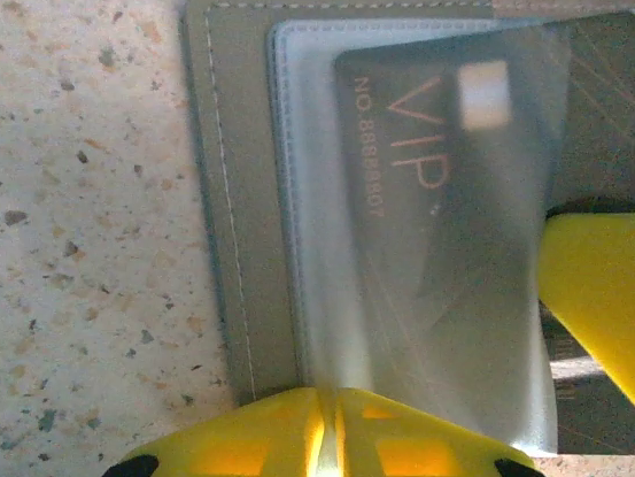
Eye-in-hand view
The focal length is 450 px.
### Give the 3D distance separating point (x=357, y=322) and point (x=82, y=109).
6 cm

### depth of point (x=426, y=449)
7 cm

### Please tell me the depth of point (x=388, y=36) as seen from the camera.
8 cm

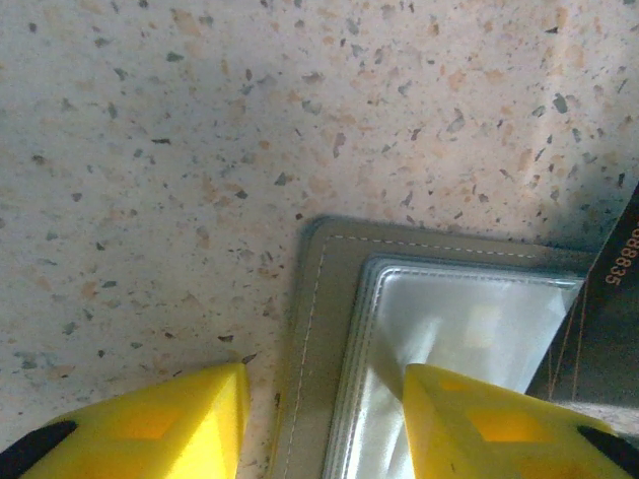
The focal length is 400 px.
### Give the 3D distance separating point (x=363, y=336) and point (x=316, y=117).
5 cm

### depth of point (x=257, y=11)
7 cm

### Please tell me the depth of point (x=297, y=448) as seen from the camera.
10 cm

